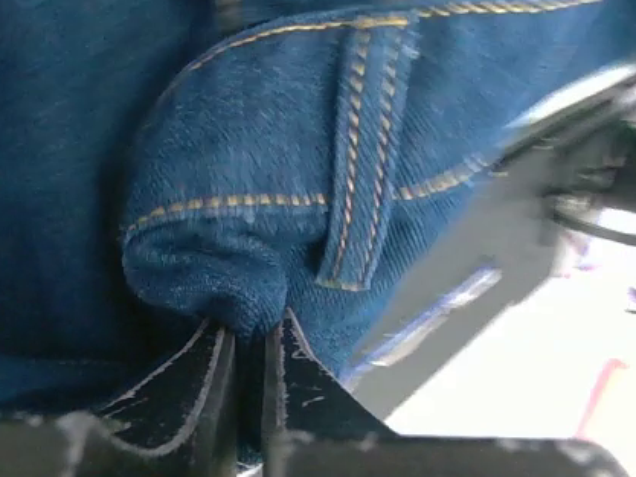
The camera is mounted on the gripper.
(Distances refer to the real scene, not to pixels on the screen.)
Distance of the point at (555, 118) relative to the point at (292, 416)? 34.8 cm.
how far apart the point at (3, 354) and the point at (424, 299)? 21.5 cm.
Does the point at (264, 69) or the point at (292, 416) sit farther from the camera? The point at (264, 69).
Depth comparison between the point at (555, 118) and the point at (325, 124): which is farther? The point at (555, 118).
